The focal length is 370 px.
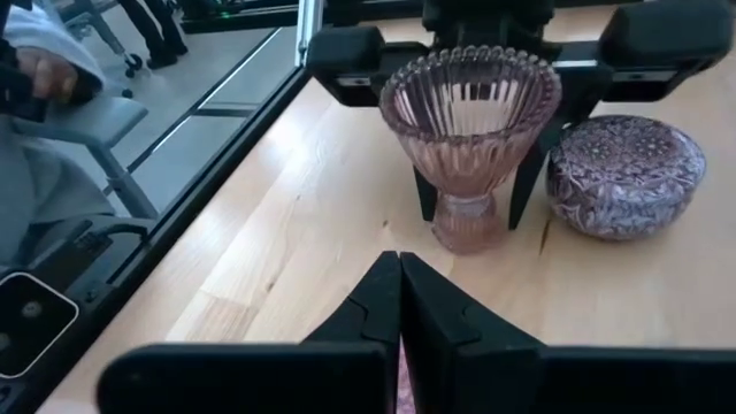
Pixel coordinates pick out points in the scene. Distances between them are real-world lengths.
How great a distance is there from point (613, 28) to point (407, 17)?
0.302m

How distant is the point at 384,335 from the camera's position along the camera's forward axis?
6.0cm

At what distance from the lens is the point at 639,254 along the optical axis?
7.05 inches

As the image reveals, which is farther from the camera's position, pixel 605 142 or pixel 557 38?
pixel 557 38

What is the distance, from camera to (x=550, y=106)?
130mm

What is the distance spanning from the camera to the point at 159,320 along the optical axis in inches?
8.48

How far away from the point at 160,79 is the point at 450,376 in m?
3.050

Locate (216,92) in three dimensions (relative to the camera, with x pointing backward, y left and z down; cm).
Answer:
(-224.1, 90.2, -68.1)

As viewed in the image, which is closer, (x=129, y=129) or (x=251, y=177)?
(x=251, y=177)

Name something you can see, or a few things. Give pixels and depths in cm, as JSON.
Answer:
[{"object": "mauve patterned holder", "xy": [623, 174], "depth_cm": 16.6}]

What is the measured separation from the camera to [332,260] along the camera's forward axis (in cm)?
21.8

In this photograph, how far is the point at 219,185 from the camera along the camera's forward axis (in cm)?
29.7

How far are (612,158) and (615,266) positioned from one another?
0.170 feet

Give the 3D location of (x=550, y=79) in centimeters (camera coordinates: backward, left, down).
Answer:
(-13.5, -6.7, -4.6)

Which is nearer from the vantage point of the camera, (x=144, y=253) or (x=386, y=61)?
(x=386, y=61)

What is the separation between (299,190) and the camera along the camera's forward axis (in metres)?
0.267

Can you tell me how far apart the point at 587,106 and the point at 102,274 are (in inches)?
11.47

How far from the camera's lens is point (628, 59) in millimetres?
160
